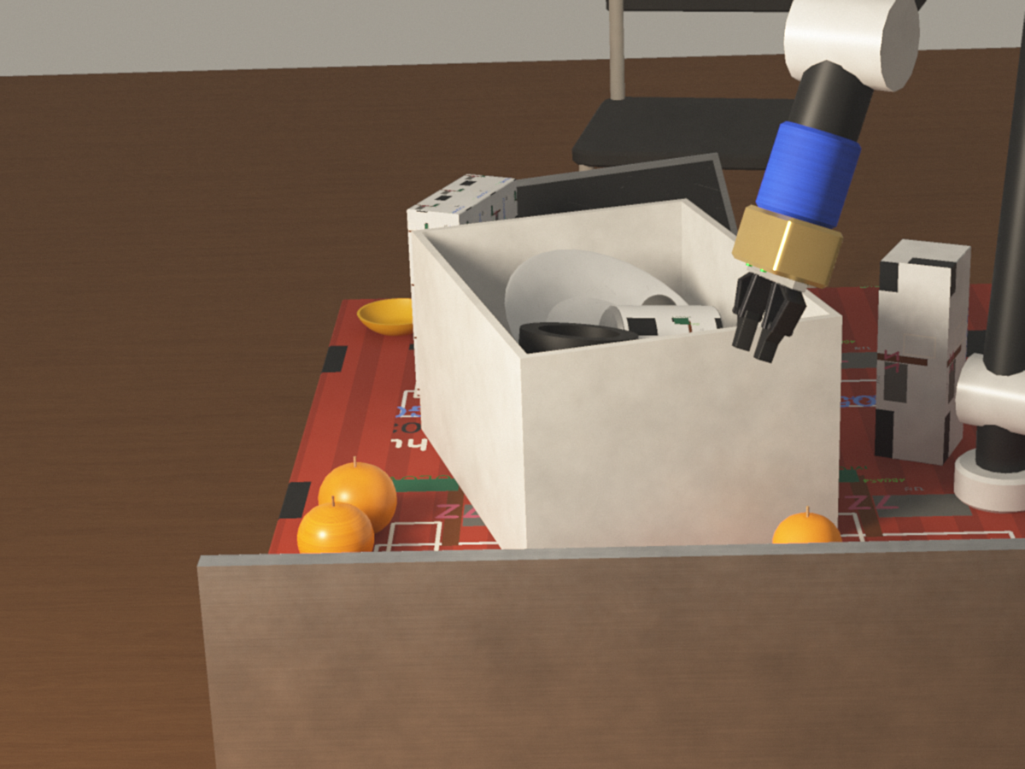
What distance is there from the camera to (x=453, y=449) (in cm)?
217.1

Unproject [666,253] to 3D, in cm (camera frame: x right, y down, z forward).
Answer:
(16.4, -13.9, 230.6)

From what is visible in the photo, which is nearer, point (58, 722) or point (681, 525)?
point (681, 525)

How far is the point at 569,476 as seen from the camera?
191.9 centimetres

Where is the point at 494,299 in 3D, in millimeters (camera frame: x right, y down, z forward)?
(-19, -89, 2269)

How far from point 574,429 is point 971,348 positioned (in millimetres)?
744

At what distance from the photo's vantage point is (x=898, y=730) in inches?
69.30

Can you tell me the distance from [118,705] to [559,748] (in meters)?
1.385

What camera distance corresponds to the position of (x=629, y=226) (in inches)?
89.92

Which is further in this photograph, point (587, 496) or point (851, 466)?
point (851, 466)

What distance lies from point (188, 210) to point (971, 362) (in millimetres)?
3471

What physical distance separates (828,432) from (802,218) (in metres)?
0.473

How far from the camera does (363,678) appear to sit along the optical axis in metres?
1.754

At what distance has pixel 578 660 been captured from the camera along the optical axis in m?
1.743

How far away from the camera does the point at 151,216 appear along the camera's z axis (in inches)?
206.39

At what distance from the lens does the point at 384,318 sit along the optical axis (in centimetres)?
262.2

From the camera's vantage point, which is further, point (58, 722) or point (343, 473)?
point (58, 722)
